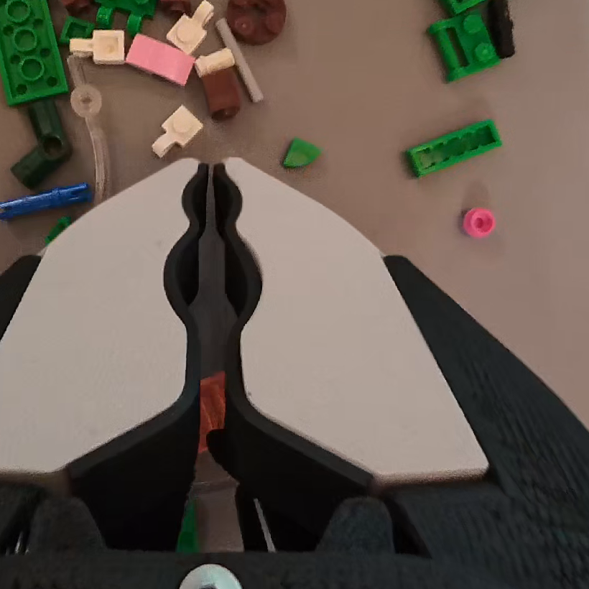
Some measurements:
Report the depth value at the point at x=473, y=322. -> 8.8 cm
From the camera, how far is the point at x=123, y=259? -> 9.0 cm
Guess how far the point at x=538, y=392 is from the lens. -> 8.0 cm
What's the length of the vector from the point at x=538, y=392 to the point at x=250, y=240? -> 4.6 cm
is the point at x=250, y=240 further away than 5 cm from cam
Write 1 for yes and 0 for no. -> 1
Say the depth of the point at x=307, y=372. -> 7.8 cm
